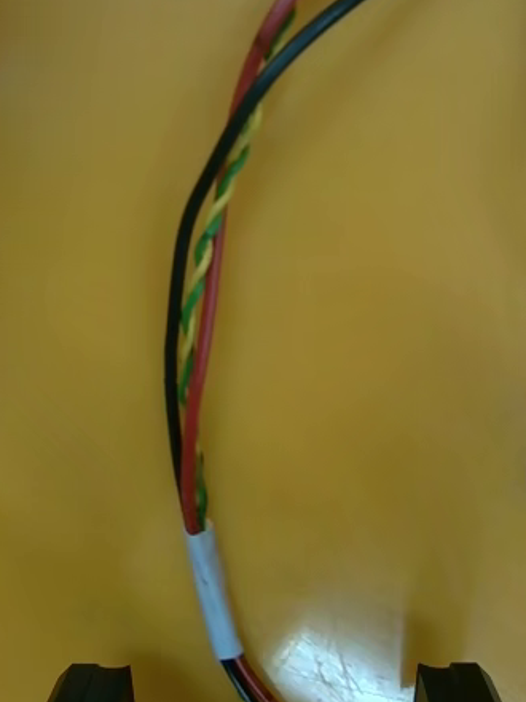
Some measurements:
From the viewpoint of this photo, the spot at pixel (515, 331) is 8.6cm away.
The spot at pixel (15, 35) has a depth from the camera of 8.2cm.
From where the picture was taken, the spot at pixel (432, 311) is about 8.7cm away.
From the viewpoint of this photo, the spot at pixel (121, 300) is 9.0cm away.
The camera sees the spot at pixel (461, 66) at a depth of 7.8cm.
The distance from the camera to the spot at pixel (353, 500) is 9.5cm.
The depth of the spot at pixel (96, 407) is 9.5cm.
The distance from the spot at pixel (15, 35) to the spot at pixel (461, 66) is 5.6cm.
